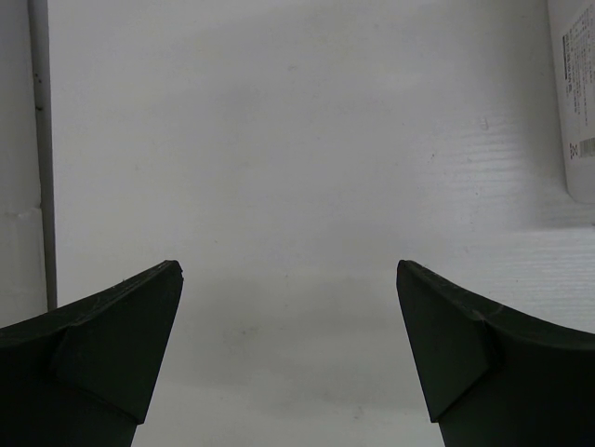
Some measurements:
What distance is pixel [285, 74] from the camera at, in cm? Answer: 25.9cm
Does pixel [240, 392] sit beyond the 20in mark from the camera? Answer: no
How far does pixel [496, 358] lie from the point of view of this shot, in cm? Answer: 7.4cm
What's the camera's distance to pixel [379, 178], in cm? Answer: 23.6cm
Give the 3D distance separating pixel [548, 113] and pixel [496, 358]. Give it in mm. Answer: 187mm
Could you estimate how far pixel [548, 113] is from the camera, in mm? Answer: 203mm
